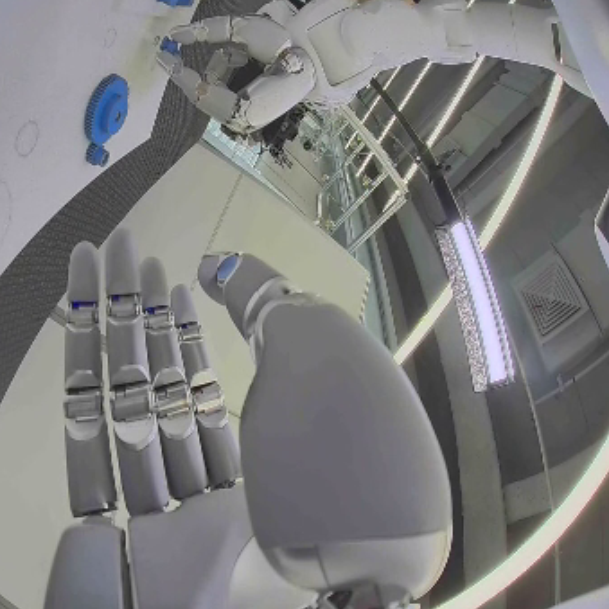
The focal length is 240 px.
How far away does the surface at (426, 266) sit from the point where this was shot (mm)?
2142 millimeters.
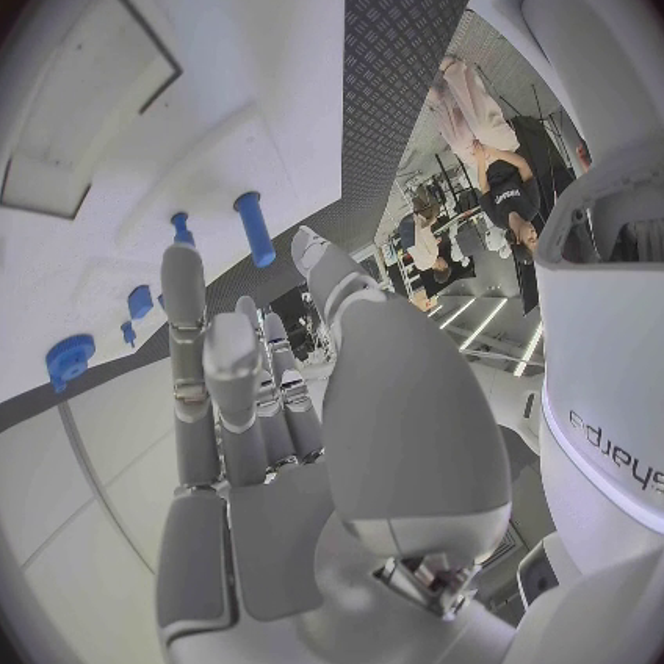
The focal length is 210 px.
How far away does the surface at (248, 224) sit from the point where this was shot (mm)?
134 millimeters.
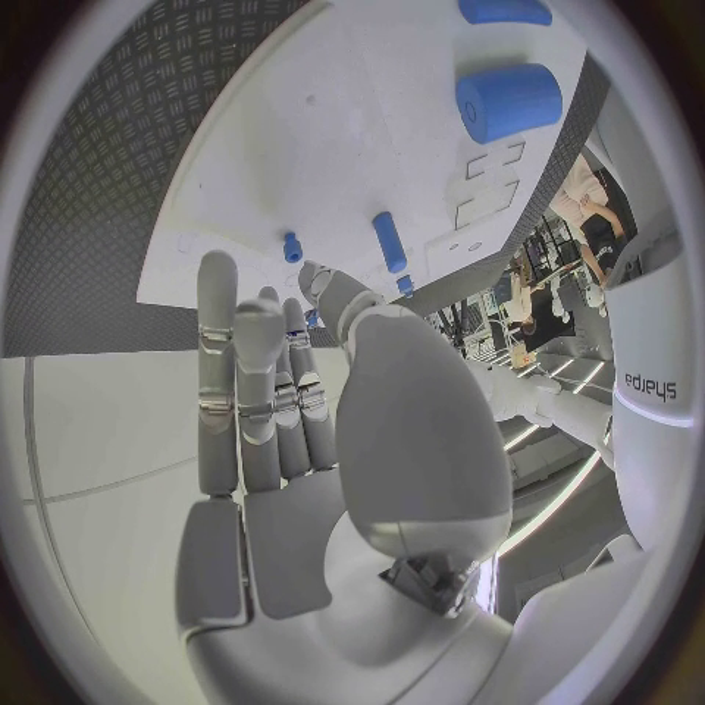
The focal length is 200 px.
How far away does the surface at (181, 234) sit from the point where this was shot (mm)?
103 millimeters.
